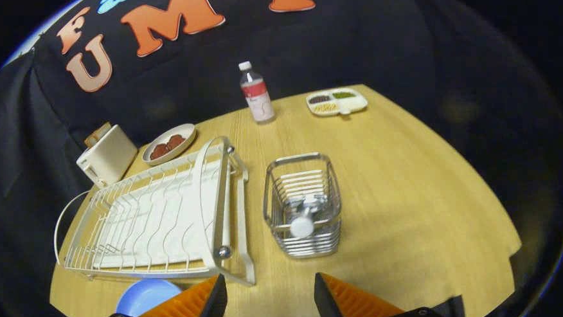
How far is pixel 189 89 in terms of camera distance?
674 millimetres

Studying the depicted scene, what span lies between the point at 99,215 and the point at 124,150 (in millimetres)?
281

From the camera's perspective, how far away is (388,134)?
1.264 ft

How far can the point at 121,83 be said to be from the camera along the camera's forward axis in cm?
60.1

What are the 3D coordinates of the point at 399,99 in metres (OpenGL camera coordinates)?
(0.472, 0.291, -0.727)

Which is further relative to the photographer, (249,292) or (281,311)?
(249,292)

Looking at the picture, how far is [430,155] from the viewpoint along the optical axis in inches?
12.24

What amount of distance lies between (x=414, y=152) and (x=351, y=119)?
0.579ft

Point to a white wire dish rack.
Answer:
[151, 220]

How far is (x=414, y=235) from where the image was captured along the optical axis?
20.8cm

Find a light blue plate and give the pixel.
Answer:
(146,294)

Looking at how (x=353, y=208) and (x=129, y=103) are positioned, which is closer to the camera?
(x=353, y=208)

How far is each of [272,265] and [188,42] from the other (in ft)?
2.46

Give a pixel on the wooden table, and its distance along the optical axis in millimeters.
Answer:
[414,211], 235 millimeters

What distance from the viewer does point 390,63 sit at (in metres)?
0.63

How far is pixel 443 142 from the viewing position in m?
0.33

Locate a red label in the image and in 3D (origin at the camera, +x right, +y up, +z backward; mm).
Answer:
(256, 93), at (-57, 180, -481)

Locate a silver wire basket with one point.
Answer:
(304, 213)

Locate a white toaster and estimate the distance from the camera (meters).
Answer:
(107, 155), 0.489 meters

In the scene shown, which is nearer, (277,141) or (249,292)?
(249,292)

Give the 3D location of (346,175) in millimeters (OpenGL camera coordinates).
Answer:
(104, -28, -322)

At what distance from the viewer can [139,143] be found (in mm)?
794

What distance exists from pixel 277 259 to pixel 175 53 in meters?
0.75
